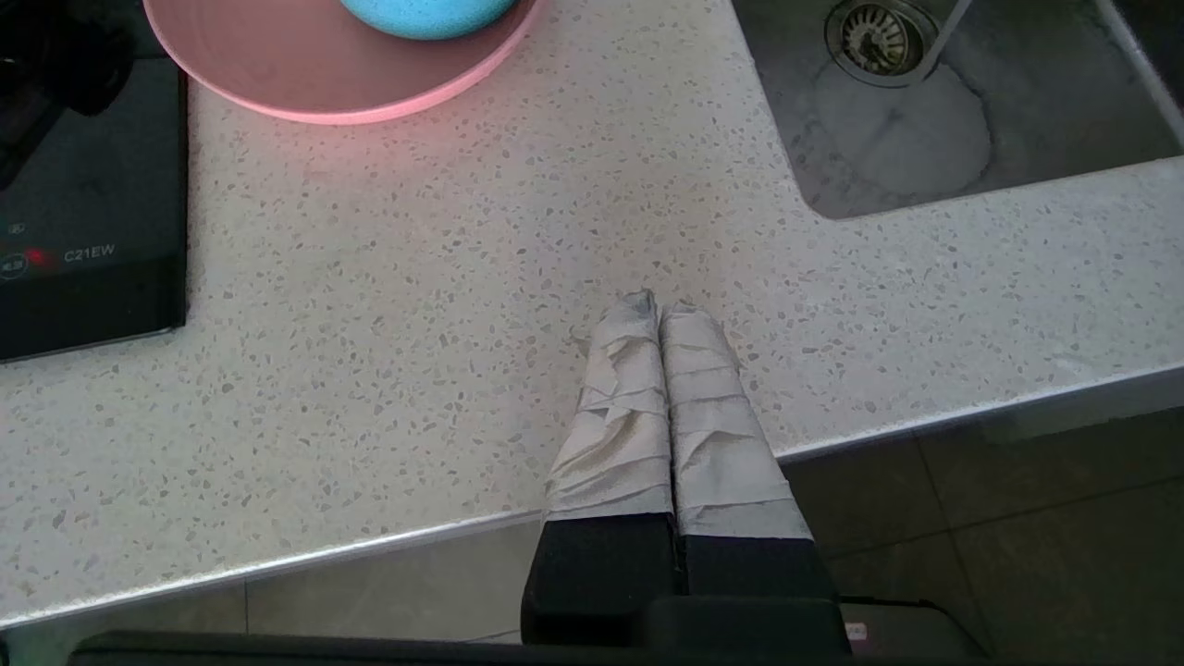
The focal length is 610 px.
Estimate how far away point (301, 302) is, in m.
0.275
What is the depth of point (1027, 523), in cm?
104.5
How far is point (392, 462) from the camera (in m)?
0.255
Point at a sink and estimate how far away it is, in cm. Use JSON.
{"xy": [1064, 140], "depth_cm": 30.7}
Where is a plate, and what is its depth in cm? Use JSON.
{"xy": [305, 84], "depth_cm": 29.6}
